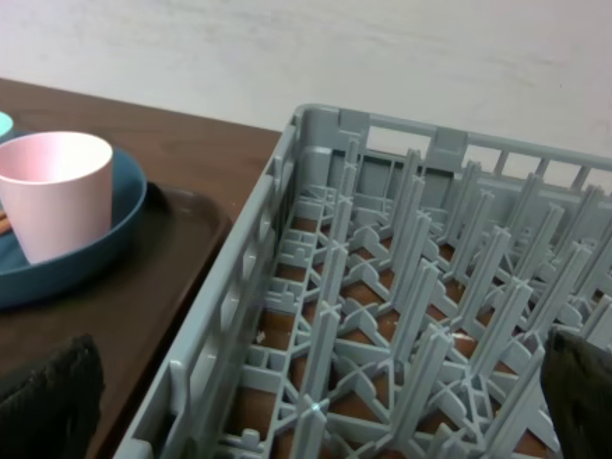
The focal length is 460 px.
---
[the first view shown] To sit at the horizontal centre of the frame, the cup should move right.
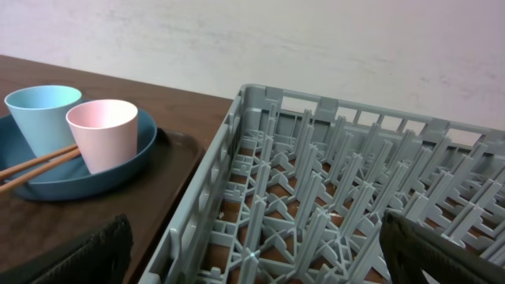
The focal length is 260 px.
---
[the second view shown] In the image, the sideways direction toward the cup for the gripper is left.
